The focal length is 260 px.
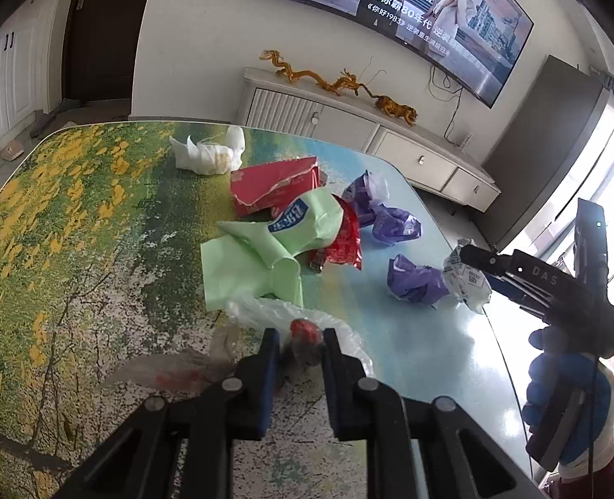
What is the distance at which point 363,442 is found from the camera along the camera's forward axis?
0.119m

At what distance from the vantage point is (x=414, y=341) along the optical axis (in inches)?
7.23

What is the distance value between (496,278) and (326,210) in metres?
0.211

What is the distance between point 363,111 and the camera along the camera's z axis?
1.000m

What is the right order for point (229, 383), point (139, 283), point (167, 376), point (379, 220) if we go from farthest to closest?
point (379, 220), point (139, 283), point (167, 376), point (229, 383)

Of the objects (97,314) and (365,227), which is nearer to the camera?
(97,314)

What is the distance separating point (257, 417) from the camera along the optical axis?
6.4cm

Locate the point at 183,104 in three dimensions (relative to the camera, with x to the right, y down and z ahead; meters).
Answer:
(-0.625, -0.763, 1.064)

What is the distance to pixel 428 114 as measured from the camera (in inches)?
51.58

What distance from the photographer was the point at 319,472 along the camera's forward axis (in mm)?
101

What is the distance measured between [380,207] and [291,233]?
0.366 ft

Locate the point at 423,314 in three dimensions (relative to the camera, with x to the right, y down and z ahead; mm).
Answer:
(104, 56, 207)

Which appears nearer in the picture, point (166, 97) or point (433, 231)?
point (433, 231)

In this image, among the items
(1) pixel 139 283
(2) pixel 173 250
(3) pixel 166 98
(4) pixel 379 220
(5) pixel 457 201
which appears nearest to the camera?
(1) pixel 139 283

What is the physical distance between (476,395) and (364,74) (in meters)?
1.382

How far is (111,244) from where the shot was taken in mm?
148

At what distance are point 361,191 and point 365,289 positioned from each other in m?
0.089

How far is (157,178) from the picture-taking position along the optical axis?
20.8 centimetres

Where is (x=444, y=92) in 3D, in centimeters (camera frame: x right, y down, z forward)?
(83.5, -97.6, 118.6)

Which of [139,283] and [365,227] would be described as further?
[365,227]

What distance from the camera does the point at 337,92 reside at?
3.404 feet

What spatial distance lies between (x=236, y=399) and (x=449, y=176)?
5.374 ft

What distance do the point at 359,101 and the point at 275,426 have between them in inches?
52.00
